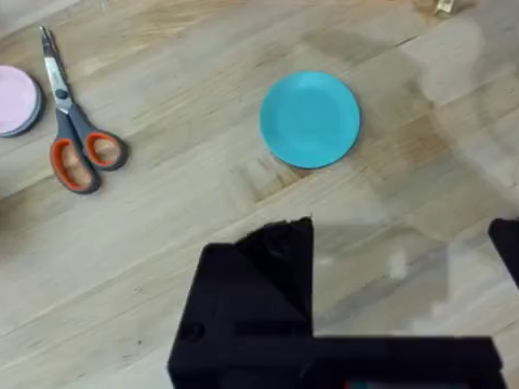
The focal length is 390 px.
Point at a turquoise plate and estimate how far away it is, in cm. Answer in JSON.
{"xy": [310, 119], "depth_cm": 45.5}
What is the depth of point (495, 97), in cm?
46.6
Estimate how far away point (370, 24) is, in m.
0.48
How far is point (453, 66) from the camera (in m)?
0.47
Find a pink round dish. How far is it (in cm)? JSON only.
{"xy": [1, 99], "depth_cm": 44.8}
